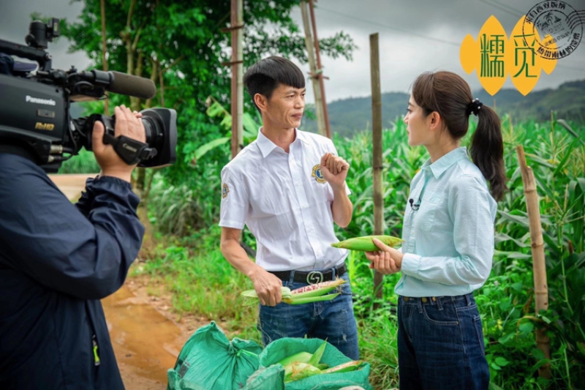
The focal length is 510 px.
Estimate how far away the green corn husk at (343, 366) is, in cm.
173.4
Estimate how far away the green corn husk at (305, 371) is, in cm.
167.8
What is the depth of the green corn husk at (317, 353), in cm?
178.7
